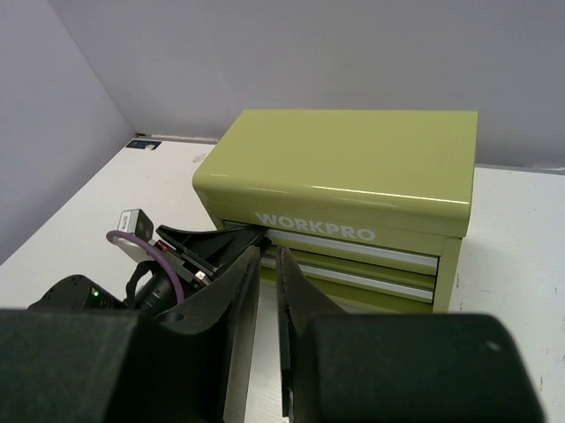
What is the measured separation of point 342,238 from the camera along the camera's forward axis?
35.2cm

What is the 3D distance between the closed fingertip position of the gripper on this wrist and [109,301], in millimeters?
222

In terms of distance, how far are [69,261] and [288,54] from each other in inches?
21.96

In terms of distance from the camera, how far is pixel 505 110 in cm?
52.0

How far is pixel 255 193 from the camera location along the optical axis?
352mm

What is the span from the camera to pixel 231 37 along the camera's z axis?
0.62 metres

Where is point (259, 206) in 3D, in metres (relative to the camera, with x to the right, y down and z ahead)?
(-0.025, -0.011, 0.366)

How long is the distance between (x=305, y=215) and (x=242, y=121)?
165 millimetres

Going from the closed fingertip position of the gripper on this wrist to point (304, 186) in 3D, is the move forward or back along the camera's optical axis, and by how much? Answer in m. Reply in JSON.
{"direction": "forward", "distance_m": 0.181}

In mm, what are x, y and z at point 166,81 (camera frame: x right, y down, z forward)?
(-261, -304, 770)

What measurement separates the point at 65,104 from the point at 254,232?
68.7 centimetres

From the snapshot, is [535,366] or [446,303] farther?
[446,303]

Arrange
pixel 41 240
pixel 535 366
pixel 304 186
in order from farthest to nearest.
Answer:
1. pixel 41 240
2. pixel 304 186
3. pixel 535 366

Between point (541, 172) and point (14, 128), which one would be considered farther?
point (14, 128)

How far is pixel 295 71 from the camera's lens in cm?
61.9

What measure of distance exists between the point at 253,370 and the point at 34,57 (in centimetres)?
78.4

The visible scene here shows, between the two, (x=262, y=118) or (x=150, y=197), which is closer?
(x=262, y=118)

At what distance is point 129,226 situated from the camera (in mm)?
397

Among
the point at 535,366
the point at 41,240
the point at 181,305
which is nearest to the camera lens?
the point at 535,366

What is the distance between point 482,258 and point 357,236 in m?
0.23

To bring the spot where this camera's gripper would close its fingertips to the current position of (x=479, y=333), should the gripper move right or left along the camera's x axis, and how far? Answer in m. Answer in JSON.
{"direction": "right", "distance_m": 0.025}

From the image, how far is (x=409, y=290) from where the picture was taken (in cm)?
37.7

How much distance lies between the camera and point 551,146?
533mm

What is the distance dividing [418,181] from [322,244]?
0.409 feet

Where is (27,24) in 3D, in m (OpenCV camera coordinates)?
(-0.526, -0.398, 0.707)

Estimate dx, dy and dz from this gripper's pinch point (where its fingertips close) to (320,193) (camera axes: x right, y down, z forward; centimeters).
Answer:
(4.1, -3.8, 17.2)

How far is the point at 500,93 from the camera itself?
506mm
